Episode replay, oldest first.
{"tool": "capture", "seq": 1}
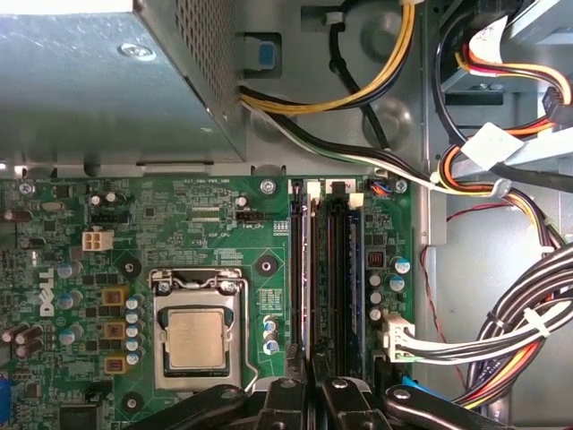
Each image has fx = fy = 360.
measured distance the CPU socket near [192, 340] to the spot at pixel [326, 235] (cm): 9.1
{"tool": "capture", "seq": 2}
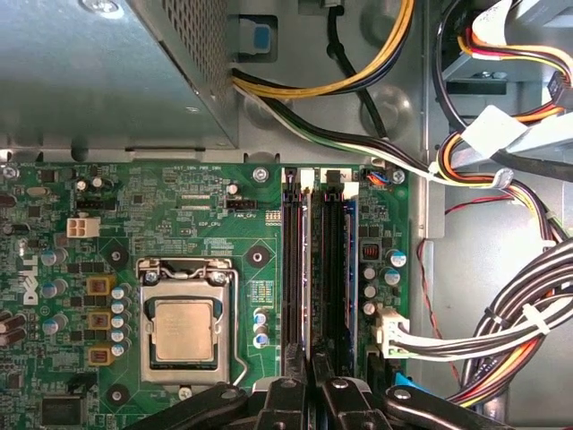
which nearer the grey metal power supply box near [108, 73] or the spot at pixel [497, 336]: grey metal power supply box near [108, 73]
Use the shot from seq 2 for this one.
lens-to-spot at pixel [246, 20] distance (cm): 19.7
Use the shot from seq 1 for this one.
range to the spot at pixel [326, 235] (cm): 18.8
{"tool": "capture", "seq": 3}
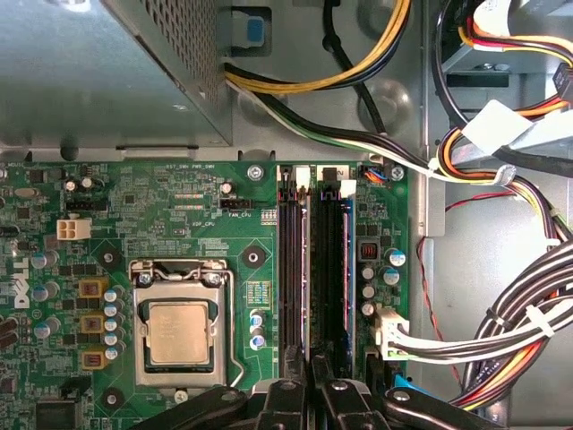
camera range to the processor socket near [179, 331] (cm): 18.0
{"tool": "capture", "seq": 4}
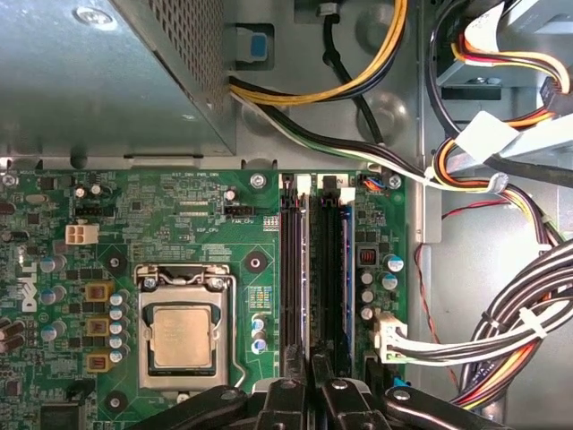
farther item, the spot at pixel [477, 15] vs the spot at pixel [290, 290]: spot at pixel [290, 290]
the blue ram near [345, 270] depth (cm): 17.1
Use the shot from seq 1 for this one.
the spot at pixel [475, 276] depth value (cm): 21.3
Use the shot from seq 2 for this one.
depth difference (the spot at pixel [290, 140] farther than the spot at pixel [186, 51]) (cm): 10.4
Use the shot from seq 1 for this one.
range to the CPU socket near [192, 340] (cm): 19.0
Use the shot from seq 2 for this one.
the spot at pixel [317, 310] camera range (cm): 18.2
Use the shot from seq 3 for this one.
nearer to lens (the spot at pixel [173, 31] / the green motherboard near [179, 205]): spot at pixel [173, 31]
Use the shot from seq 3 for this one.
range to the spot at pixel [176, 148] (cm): 18.7
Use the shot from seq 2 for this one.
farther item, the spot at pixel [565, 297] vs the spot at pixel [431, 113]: spot at pixel [431, 113]
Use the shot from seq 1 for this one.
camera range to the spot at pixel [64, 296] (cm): 18.8
